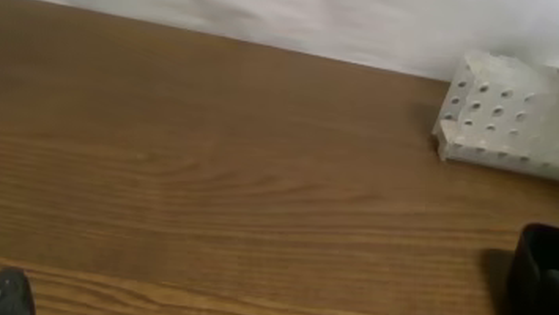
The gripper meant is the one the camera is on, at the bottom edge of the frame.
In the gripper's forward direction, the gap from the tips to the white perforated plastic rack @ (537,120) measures 13.9in.
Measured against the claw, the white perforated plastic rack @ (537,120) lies right.
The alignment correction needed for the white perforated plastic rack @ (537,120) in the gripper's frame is 8.4in right and 5.4in down.
